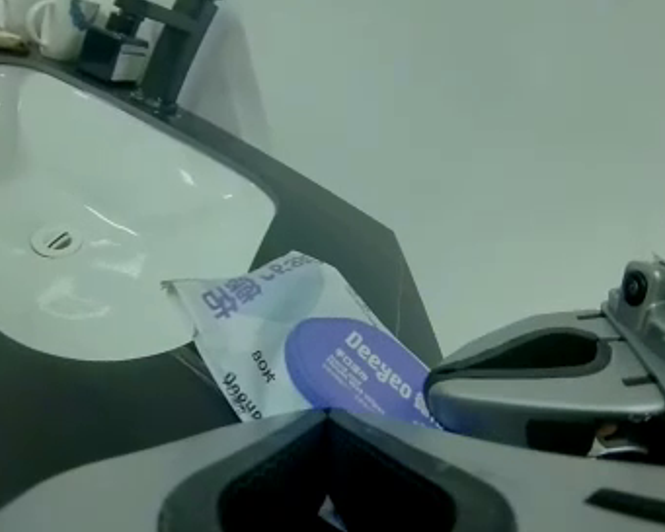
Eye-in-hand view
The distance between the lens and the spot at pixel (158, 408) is 0.095 m.
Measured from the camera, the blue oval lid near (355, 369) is 0.134 m away.
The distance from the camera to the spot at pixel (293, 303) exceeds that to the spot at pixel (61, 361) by 0.065 m.
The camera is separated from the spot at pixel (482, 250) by 0.489 m.
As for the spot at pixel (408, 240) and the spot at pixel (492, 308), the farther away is the spot at pixel (492, 308).
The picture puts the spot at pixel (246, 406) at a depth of 0.106 m.
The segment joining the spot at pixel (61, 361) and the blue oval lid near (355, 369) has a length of 0.125 m.
